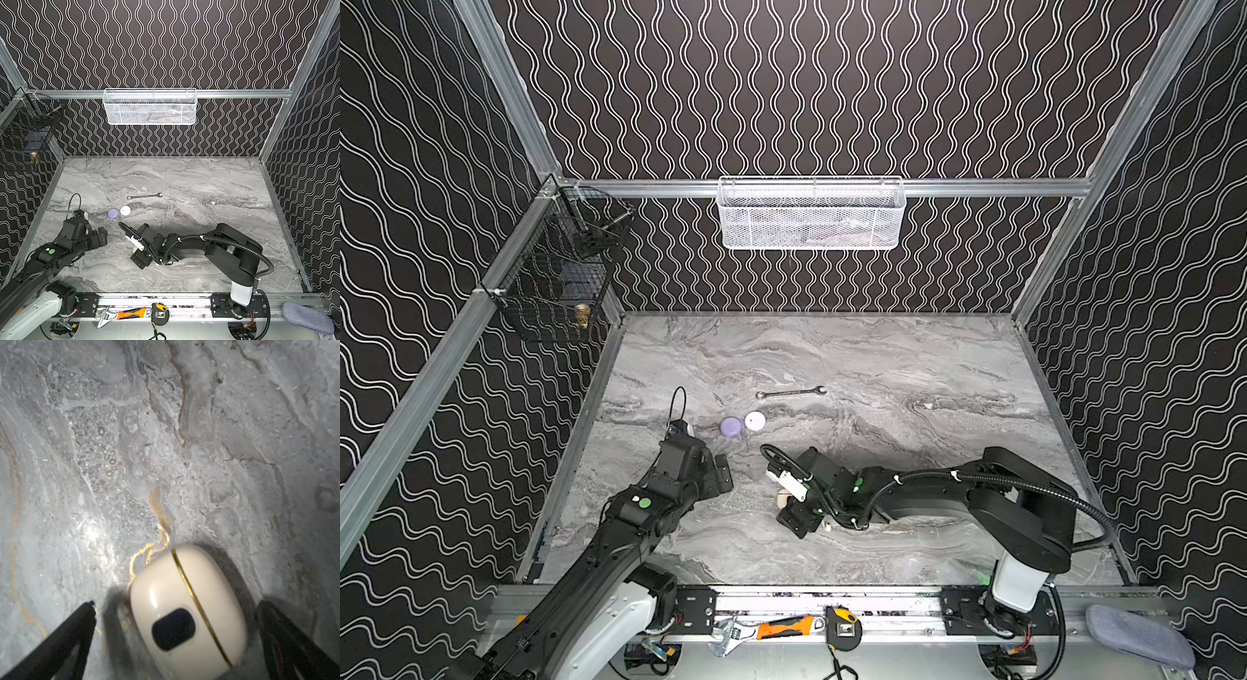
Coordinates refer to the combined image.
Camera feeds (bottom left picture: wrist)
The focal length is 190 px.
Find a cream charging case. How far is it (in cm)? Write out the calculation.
Position in the image: (187, 611)
Edge pixels: (143, 638), (233, 593)
Size in pixels = √((233 - 143)² + (638 - 593)²) = 101 px
Physical size ≈ 4.5 cm
Distance = focal length · physical size / size in pixels = 190 · 4.5 / 101 = 8.5 cm
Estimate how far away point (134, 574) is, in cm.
10.6
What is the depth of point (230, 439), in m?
0.113
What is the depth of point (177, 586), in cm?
8.5
